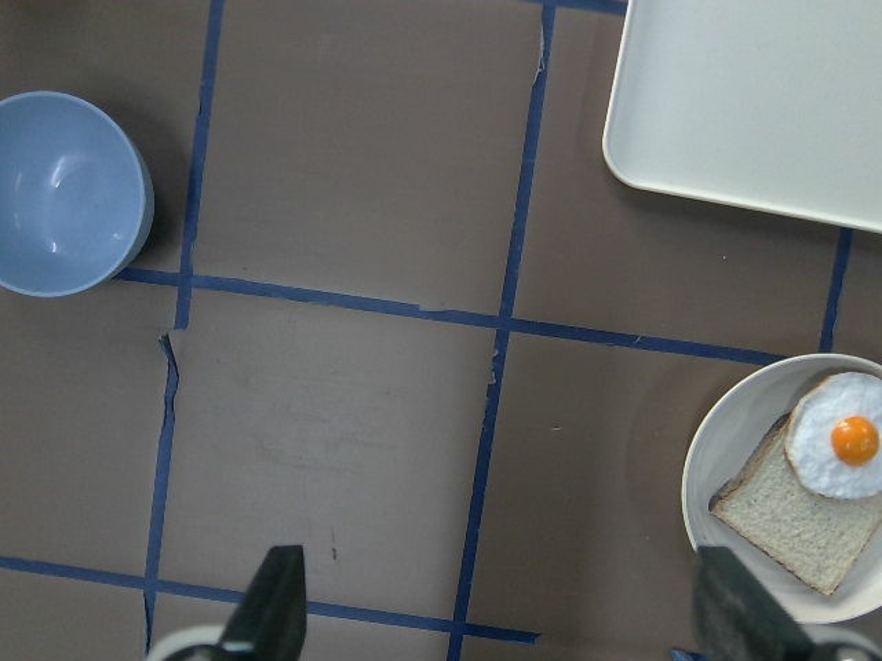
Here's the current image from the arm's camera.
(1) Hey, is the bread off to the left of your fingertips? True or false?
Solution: False
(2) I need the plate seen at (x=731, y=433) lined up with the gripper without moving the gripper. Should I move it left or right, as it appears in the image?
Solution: left
